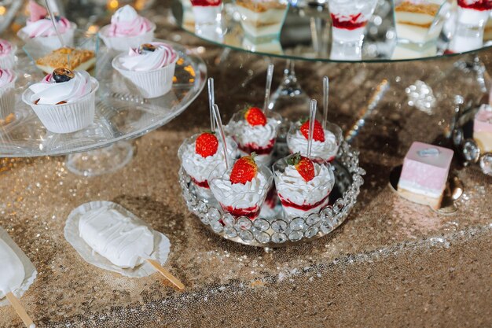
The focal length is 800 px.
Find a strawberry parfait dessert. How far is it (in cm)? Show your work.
Pixel: (302, 184)
Opposite edges: (299, 152), (306, 215)
Size in pixels = √((306 − 299)² + (215 − 152)²) = 63 px
True size ≈ 5.7 cm
Depth = focal length × true size ÷ size in pixels = 800 × 5.7 ÷ 63 = 72.4 cm
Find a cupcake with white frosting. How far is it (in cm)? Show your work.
Pixel: (64, 100)
Opposite edges: (23, 101), (95, 97)
Size in pixels = √((95 − 23)² + (101 − 97)²) = 72 px
True size ≈ 6.7 cm
Depth = focal length × true size ÷ size in pixels = 800 × 6.7 ÷ 72 = 74.4 cm
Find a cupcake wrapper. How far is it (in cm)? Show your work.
Pixel: (66, 112)
Opposite edges: (37, 115), (94, 108)
Size in pixels = √((94 − 37)² + (115 − 108)²) = 57 px
True size ≈ 5.4 cm
Depth = focal length × true size ÷ size in pixels = 800 × 5.4 ÷ 57 = 75.8 cm
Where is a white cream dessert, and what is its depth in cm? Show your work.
Pixel: (116, 237)
Opposite edges: (80, 217), (150, 256)
Size in pixels = √((150 − 80)² + (256 − 217)²) = 80 px
True size ≈ 7.3 cm
Depth = focal length × true size ÷ size in pixels = 800 × 7.3 ÷ 80 = 73.0 cm
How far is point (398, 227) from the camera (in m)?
0.772
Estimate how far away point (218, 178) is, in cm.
72.1
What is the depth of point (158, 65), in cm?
79.6
